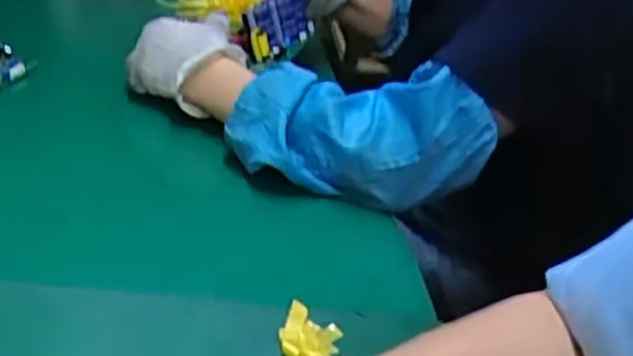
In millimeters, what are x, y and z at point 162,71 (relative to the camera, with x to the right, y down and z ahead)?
(-154, -107, 771)

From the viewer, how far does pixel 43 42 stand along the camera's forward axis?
1334 millimetres

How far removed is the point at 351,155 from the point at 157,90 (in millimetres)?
237

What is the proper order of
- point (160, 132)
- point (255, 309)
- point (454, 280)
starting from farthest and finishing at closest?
1. point (454, 280)
2. point (160, 132)
3. point (255, 309)

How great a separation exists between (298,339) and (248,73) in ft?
1.146

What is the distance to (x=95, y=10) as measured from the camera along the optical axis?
4.285ft

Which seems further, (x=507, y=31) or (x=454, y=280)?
(x=454, y=280)

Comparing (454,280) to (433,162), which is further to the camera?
(454,280)

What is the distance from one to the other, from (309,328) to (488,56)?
31.3 centimetres

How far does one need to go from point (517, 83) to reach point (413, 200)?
14.8cm

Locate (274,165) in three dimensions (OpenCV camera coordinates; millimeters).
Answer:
(-35, -10, 634)

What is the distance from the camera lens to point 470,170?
2.098 feet

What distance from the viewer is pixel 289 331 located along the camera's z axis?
1.530ft

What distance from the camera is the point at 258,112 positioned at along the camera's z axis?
2.167ft

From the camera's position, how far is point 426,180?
0.637 m

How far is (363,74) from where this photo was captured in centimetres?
148.7

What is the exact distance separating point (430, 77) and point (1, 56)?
469 mm

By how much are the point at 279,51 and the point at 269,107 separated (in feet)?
0.617

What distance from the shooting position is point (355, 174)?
0.643m

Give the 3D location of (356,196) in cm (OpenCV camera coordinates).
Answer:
(3.1, 1.6, 65.4)

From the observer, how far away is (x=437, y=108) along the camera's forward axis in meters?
0.621

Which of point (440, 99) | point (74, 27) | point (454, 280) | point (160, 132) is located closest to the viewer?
point (440, 99)

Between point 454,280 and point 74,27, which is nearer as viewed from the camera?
point 454,280
